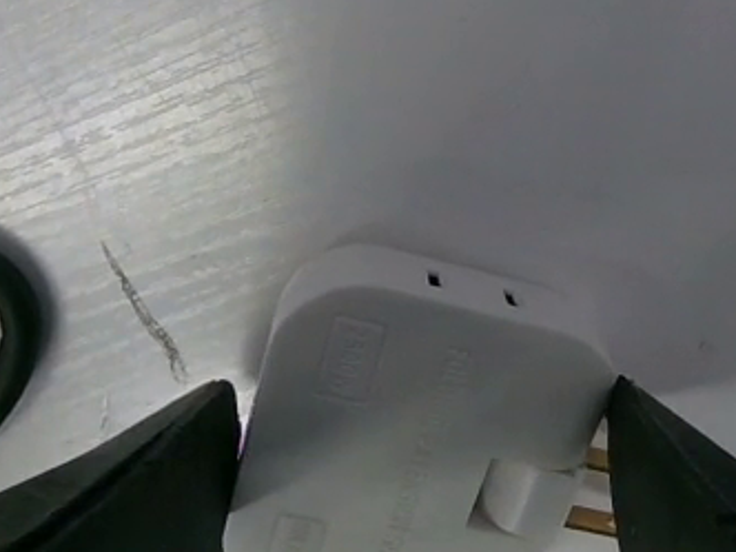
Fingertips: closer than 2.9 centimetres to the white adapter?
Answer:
yes
